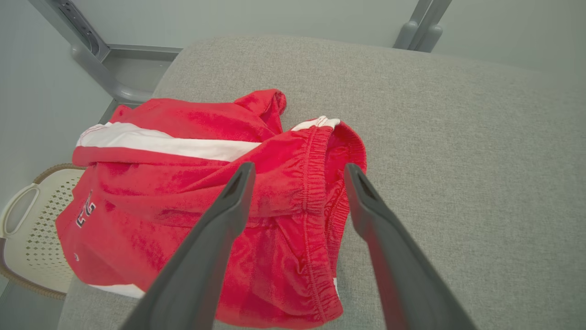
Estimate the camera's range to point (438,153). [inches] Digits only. 10.0
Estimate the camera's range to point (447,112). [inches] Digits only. 11.1
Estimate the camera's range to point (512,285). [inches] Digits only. 7.9
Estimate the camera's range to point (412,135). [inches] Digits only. 10.4
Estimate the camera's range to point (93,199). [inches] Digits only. 6.5
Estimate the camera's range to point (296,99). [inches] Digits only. 11.3
